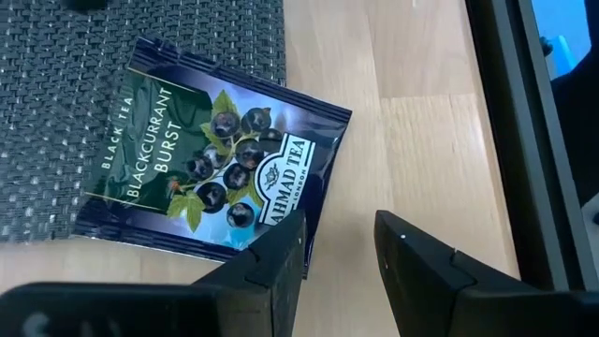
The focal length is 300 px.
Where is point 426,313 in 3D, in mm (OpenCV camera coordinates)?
(28, 32, 68)

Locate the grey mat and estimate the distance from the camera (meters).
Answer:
(56,85), 0.106 meters

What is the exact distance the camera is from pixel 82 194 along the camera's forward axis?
95 millimetres

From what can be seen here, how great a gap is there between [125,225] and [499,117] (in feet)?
0.479

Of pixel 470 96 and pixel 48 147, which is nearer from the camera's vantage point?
pixel 48 147

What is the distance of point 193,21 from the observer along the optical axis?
0.115 meters

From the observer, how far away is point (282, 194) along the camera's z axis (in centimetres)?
10.1

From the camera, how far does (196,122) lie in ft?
0.329

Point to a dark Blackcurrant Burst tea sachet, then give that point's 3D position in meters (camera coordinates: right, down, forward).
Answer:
(211, 163), at (-0.030, -0.003, 0.099)

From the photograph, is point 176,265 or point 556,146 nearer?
point 176,265

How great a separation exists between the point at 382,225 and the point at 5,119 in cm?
13.0

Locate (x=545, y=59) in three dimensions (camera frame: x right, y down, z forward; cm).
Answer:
(10.4, -4.8, 12.8)

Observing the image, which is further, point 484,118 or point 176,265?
point 484,118

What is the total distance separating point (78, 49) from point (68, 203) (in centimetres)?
5.7

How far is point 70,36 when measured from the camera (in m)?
0.110

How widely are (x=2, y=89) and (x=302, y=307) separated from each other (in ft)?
0.416

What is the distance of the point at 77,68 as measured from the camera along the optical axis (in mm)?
107

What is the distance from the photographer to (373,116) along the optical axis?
0.379 feet

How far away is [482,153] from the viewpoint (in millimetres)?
120
